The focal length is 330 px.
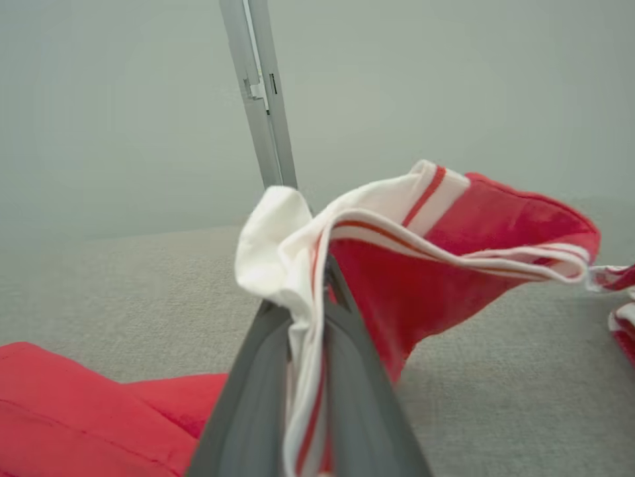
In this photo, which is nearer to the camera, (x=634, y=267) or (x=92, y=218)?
(x=634, y=267)

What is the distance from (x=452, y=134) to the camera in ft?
2.015

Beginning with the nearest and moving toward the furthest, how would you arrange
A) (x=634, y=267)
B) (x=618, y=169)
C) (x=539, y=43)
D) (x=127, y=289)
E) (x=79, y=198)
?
1. (x=634, y=267)
2. (x=127, y=289)
3. (x=539, y=43)
4. (x=618, y=169)
5. (x=79, y=198)

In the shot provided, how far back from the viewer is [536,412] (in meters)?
0.180

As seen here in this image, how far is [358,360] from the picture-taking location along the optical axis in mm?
66

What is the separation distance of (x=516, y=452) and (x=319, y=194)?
1.904ft

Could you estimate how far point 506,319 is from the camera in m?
0.234

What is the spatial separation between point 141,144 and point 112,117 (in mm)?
72

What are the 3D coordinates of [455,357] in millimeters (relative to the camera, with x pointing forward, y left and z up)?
(213, -86, -75)

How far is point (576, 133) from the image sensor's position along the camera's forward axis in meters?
0.596

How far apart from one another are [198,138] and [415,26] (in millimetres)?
433

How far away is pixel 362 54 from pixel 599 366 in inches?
20.90

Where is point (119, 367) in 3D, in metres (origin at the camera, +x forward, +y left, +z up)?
(0.228, 0.145, -0.095)

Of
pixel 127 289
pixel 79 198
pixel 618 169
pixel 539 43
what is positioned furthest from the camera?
pixel 79 198

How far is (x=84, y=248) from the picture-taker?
408 mm

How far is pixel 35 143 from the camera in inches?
25.96

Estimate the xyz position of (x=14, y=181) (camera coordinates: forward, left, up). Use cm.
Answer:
(71.2, 72.1, 13.7)

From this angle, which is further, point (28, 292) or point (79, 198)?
point (79, 198)

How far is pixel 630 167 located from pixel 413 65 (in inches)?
17.62

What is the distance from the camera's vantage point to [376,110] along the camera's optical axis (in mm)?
601

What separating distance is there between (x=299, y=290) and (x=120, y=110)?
0.711m

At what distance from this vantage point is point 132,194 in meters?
0.714
